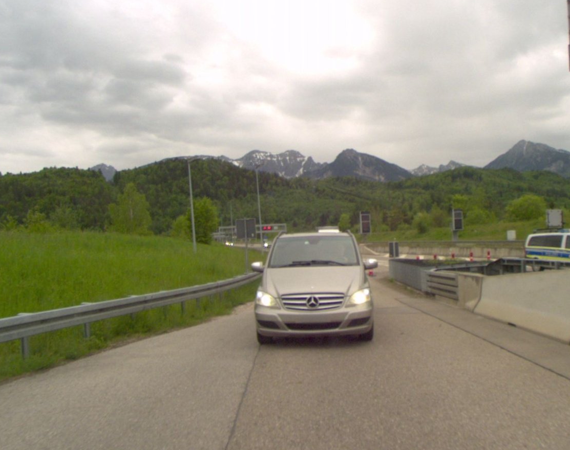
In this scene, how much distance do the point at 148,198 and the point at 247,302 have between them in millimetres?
52927

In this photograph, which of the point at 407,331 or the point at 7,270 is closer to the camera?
the point at 407,331

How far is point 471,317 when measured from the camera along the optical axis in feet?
32.2

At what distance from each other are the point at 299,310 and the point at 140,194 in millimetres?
61157

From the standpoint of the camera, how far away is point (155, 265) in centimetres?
1762

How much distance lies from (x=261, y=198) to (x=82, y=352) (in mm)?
45777

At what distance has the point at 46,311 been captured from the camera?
32.3 feet

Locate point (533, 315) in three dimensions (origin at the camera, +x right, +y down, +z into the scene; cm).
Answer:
(431, 156, 759)

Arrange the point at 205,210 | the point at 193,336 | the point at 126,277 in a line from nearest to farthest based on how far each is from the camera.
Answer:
1. the point at 193,336
2. the point at 126,277
3. the point at 205,210

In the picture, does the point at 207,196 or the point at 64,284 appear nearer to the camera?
the point at 64,284

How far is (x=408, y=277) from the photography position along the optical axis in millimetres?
17266

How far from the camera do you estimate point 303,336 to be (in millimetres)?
6742

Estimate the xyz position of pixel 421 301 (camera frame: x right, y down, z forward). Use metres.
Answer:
(4.13, 2.30, 13.39)

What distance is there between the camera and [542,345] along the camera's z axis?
22.8 ft

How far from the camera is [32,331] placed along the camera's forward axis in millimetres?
6589

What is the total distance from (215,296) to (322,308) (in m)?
5.99

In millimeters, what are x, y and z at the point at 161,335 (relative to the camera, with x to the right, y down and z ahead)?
(-2386, 2219, 9358)

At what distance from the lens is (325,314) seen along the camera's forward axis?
22.3ft

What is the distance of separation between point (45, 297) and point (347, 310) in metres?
7.39

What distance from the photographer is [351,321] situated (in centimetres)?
687

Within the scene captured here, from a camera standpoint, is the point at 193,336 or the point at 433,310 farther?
the point at 433,310

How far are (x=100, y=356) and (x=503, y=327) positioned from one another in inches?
280

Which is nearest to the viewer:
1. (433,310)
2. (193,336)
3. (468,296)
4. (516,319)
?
(516,319)
